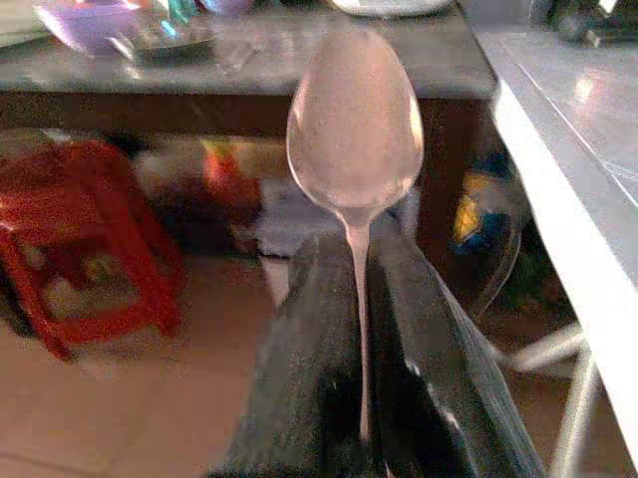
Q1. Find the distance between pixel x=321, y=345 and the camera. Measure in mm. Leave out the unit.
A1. 60

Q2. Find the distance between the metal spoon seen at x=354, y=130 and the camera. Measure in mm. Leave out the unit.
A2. 115

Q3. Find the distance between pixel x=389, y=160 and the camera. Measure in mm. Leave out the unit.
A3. 114

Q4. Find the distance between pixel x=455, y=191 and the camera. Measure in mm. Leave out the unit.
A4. 549

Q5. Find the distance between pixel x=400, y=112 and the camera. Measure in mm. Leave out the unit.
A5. 116

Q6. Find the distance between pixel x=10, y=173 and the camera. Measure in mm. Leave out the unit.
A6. 886

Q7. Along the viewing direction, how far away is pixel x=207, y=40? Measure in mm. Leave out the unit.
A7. 576

